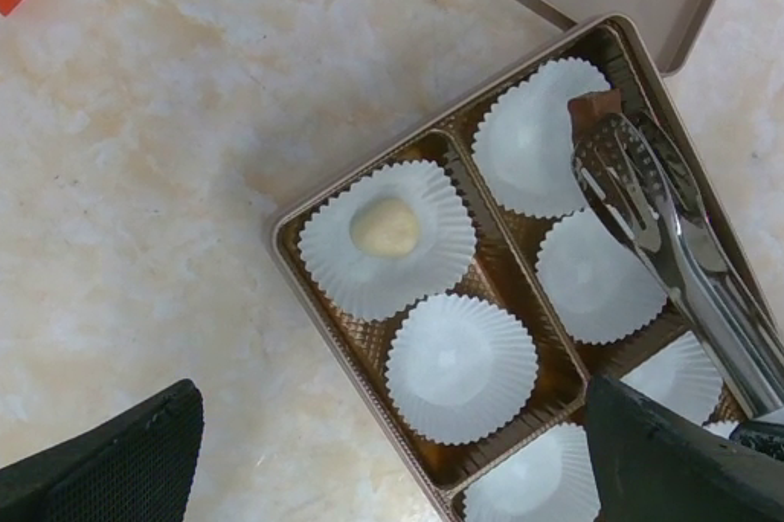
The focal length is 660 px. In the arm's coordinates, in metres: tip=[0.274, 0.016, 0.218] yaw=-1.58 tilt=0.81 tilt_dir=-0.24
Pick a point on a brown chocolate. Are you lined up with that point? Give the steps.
Brown chocolate: at (595, 109)
Where the gripper would land if lowered vertically: (312, 321)
Gap right in the picture ≈ 0.127 m
Gap up in the picture ≈ 0.097 m
Picture right, in the arm's axes = (cos(yaw), sin(yaw)) = (cos(-1.58), sin(-1.58)) = (-0.009, -1.000)
Picture up, in the arm's axes = (-sin(yaw), cos(yaw)) = (1.000, -0.009)
Move = gap right * picture right + gap up * picture up = 0.127 * (-0.009, -1.000) + 0.097 * (1.000, -0.009) = (0.096, -0.128) m
Target = tip + move = (0.274, 0.016) + (0.096, -0.128) = (0.370, -0.112) m
Length of the move = sqrt(0.096^2 + (-0.128)^2) = 0.160 m
Lined up (within 0.02 m)? 0.160 >= 0.02, so no
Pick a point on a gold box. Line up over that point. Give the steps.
Gold box: at (359, 336)
Where the gripper would land if lowered vertically: (312, 321)
Gap right in the picture ≈ 0.026 m
Gap up in the picture ≈ -0.010 m
Picture right, in the arm's axes = (cos(yaw), sin(yaw)) = (cos(-1.58), sin(-1.58)) = (-0.009, -1.000)
Picture up, in the arm's axes = (-sin(yaw), cos(yaw)) = (1.000, -0.009)
Move = gap right * picture right + gap up * picture up = 0.026 * (-0.009, -1.000) + (-0.010) * (1.000, -0.009) = (-0.010, -0.026) m
Target = tip + move = (0.274, 0.016) + (-0.010, -0.026) = (0.264, -0.010) m
Length of the move = sqrt((-0.010)^2 + (-0.026)^2) = 0.028 m
Lined up before moving (within 0.02 m)? 0.028 >= 0.02, so no
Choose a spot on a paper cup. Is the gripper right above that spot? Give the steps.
Paper cup: at (520, 142)
Where the gripper would land if lowered vertically: (312, 321)
Gap right in the picture ≈ 0.112 m
Gap up in the picture ≈ 0.088 m
Picture right, in the arm's axes = (cos(yaw), sin(yaw)) = (cos(-1.58), sin(-1.58)) = (-0.009, -1.000)
Picture up, in the arm's axes = (-sin(yaw), cos(yaw)) = (1.000, -0.009)
Move = gap right * picture right + gap up * picture up = 0.112 * (-0.009, -1.000) + 0.088 * (1.000, -0.009) = (0.087, -0.113) m
Target = tip + move = (0.274, 0.016) + (0.087, -0.113) = (0.361, -0.097) m
Length of the move = sqrt(0.087^2 + (-0.113)^2) = 0.143 m
Lined up (within 0.02 m)? 0.143 >= 0.02, so no
